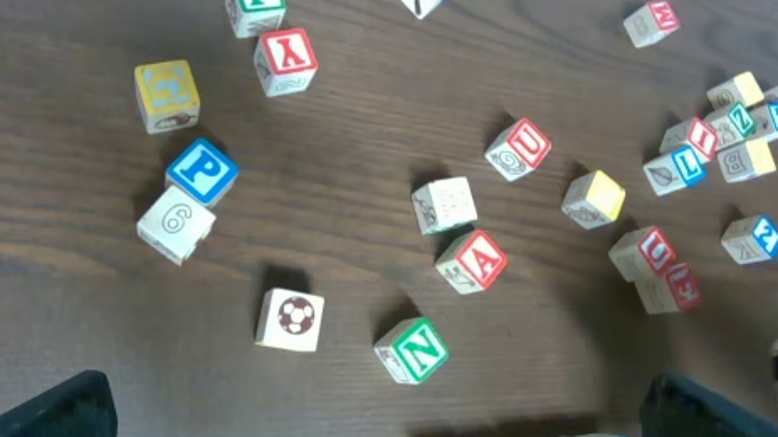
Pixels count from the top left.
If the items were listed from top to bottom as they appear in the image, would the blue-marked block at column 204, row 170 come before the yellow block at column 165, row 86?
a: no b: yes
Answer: a
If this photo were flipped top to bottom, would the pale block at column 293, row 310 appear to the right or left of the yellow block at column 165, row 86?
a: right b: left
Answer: a
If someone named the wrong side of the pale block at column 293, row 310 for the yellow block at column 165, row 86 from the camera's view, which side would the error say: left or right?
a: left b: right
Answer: b
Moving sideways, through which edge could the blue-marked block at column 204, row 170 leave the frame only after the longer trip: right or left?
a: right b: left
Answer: a
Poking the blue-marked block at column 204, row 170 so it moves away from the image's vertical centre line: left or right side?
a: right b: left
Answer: a
